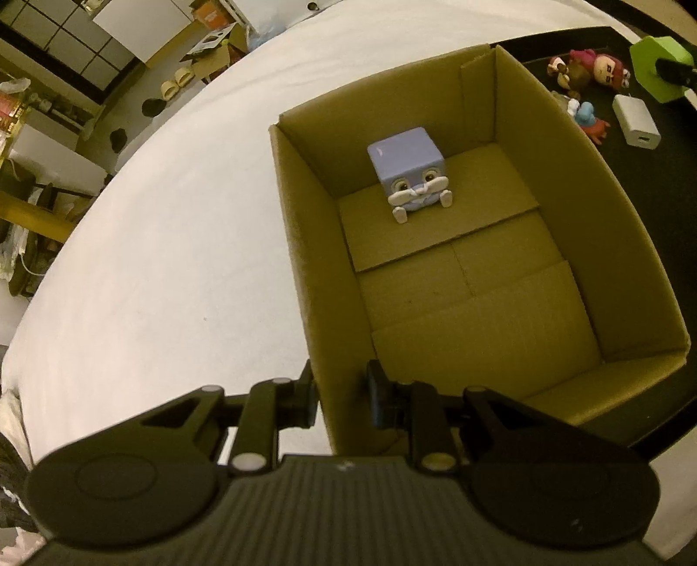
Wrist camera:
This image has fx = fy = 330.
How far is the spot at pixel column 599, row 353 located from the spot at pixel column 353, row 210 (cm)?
18.8 cm.
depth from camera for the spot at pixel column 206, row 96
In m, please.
0.379 m.
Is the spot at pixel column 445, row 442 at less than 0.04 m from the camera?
No.
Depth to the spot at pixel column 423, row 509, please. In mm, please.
44 mm.
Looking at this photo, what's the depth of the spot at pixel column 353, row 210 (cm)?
22.4 cm.
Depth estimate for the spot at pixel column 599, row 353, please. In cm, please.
14.2 cm.
